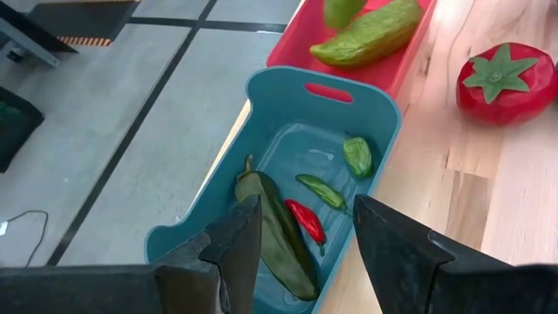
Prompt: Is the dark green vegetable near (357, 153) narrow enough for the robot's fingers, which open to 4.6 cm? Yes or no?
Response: Yes.

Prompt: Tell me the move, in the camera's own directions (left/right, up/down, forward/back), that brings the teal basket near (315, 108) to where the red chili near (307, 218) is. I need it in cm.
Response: left 0.9, down 10.4, back 1.8

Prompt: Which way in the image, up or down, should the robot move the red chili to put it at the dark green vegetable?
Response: up

